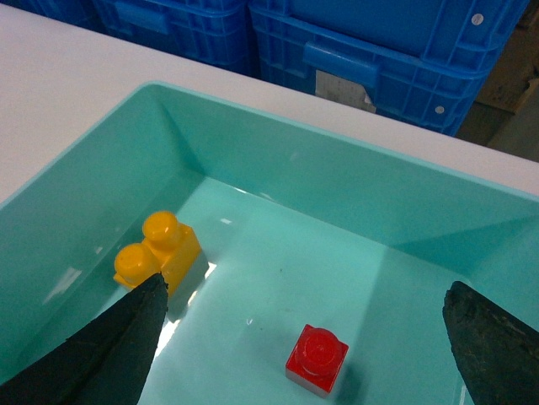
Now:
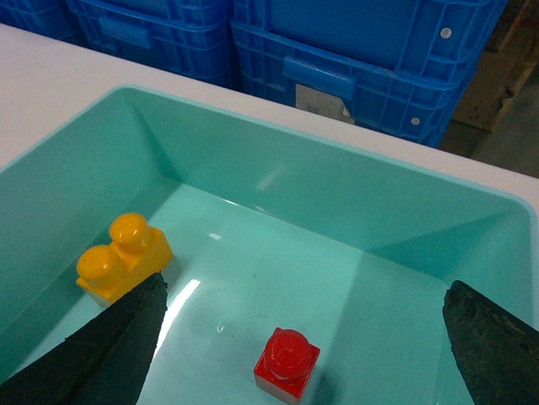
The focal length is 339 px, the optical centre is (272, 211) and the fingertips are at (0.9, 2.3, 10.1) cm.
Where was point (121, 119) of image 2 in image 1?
[147, 114]
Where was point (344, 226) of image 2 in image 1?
[368, 222]
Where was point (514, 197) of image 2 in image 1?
out of view
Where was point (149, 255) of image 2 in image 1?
[180, 251]
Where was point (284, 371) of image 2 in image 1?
[315, 368]
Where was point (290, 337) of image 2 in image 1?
[321, 335]
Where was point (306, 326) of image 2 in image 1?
[332, 320]
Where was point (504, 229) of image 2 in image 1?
[533, 232]
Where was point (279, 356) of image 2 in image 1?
[311, 354]
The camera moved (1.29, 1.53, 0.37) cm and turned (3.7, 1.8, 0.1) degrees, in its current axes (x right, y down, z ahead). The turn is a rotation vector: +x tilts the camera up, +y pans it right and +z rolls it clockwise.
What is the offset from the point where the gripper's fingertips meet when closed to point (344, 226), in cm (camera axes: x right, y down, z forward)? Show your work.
Same point in image 1: (368, 222)
Lens distortion: small
Corrected for the turn = (368, 222) rotated by (-3.7, -1.8, -0.1) degrees = (357, 244)
Disparity in y = 244 - 226 = 18 px
Pixels from centre = 244 - 211 = 33 px
Depth = (focal length * move down - pixels from centre * move ahead) / disparity = (339 * 1.53 - 33 * 0.37) / 18 = (518.67 - 12.21) / 18 = 506.46 / 18 = 28.1 cm
Right of the camera = (x - centre x) * depth / focal length = (344 - 272) * 28.1 / 339 = 6.0 cm
Down from the camera = (y - centre y) * depth / focal length = (226 - 211) * 28.1 / 339 = 1.2 cm
From the fingertips = (right, down, depth) - fingertips = (6.0, 1.2, 28.1) - (0.9, 2.3, 10.1) = (5.1, -1.1, 18.0) cm
Between the fingers? no
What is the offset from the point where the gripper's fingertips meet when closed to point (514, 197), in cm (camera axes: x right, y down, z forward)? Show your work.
Same point in image 1: out of view, so can't triangulate
Depth by eye: about 20.4 cm
Right of the camera = (x - centre x) * depth / focal length = (514 - 272) * 20.4 / 339 = 14.6 cm
Down from the camera = (y - centre y) * depth / focal length = (197 - 211) * 20.4 / 339 = -0.8 cm
From the fingertips = (right, down, depth) - fingertips = (14.6, -0.8, 20.4) - (0.9, 2.3, 10.1) = (13.7, -3.1, 10.3) cm
Between the fingers? no
